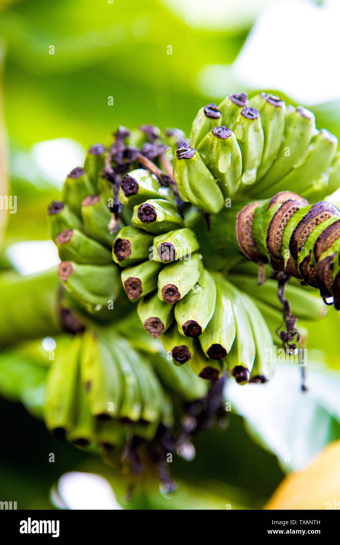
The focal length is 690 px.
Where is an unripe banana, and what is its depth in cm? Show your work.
Pixel: (269, 127)
Endpoints: (260, 178), (269, 95)
Apparent size = sqrt((269 - 260)^2 + (178 - 95)^2) = 83 px
Physical size ≈ 8.7 cm
Depth = focal length * physical size / apparent size = 690 * 8.7 / 83 = 72.3 cm
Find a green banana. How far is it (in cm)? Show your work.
Pixel: (241, 340)
Endpoints: (230, 277), (243, 384)
Apparent size = sqrt((243 - 230)^2 + (384 - 277)^2) = 108 px
Physical size ≈ 10.8 cm
Depth = focal length * physical size / apparent size = 690 * 10.8 / 108 = 69.0 cm
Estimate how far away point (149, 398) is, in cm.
87.1
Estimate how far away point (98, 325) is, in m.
0.866
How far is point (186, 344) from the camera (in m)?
0.684
